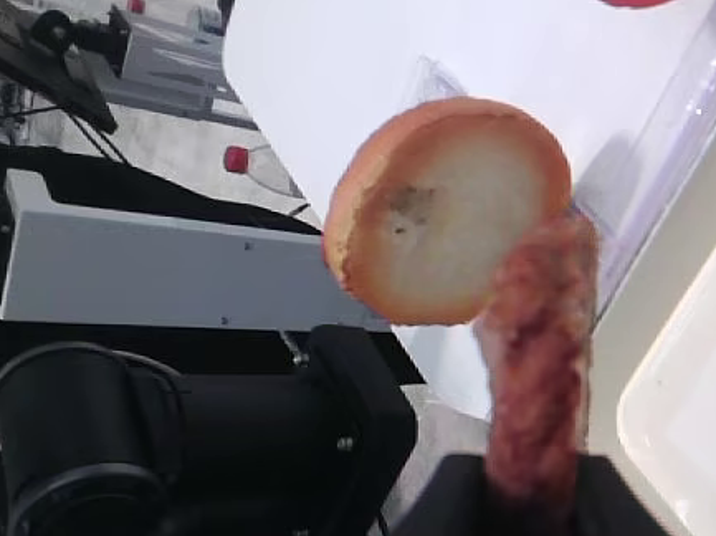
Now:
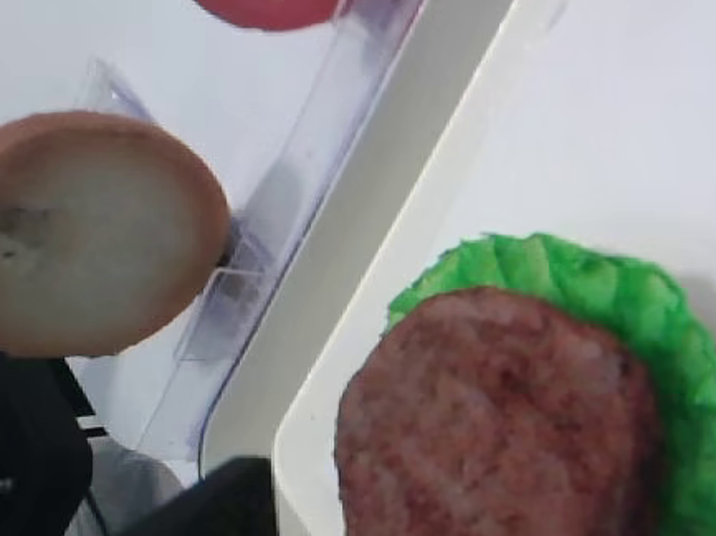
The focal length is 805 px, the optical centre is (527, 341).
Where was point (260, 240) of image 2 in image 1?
[597, 213]
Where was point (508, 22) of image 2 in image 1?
out of view
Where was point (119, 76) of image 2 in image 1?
[445, 72]
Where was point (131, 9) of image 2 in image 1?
[456, 2]
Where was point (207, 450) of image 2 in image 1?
hidden
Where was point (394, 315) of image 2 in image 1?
out of view
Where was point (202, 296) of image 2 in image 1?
hidden
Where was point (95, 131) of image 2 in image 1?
[475, 113]
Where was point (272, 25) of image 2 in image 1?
out of view
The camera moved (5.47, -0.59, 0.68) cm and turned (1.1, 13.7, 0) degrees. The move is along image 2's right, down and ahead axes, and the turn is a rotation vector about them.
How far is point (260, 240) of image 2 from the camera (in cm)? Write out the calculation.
Same point in image 1: (597, 213)
Lens distortion: small
Corrected for the turn = (597, 213) rotated by (-1.1, -13.7, 0) degrees = (403, 228)
Shift in x = 403 - 260 = 143 px
Pixels from centre = 403 - 527 = -124 px
Depth = (focal length × move right - pixels from centre × move ahead) / shift = (805 × 5.47 - (-124) × 0.68) / 143 = (4403.35 - (-84.32)) / 143 = 4487.67 / 143 = 31.4 cm
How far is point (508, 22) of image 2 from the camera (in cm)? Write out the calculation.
Same point in image 1: out of view, so can't triangulate
Depth ≈ 24.9 cm
